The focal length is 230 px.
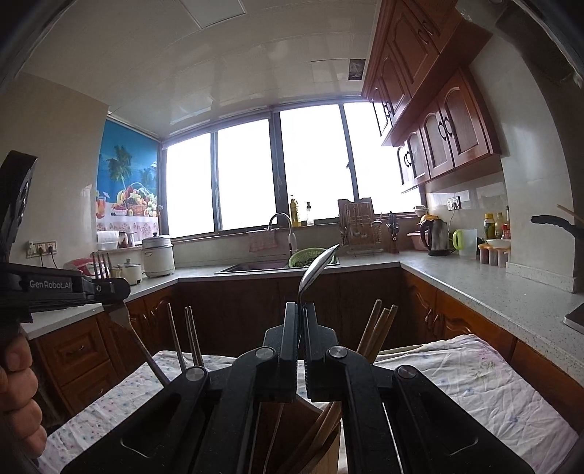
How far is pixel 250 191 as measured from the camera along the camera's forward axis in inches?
81.44

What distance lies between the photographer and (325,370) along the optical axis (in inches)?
2.91

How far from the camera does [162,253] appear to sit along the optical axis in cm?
148.1

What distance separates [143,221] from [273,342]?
7.724 ft

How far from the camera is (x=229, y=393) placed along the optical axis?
5.6cm

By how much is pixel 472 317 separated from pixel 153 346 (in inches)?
59.52

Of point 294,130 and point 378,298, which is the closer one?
point 378,298

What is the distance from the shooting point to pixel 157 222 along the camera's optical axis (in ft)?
6.824

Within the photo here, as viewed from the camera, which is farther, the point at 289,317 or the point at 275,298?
the point at 275,298

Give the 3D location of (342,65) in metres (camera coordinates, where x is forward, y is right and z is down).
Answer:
(1.290, 0.358, -1.449)

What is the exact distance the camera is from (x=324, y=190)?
1958 millimetres

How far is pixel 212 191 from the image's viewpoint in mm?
2095

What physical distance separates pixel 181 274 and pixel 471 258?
6.255 ft

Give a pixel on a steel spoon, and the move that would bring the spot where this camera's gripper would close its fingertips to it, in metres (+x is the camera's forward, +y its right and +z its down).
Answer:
(317, 268), offset (-0.004, 0.010, -0.026)

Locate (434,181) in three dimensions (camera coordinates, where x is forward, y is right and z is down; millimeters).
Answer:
(1242, 915, -459)

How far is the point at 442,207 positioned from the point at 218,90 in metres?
2.109

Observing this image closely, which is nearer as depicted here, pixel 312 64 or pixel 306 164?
pixel 312 64

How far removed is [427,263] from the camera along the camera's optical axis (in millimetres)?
1015
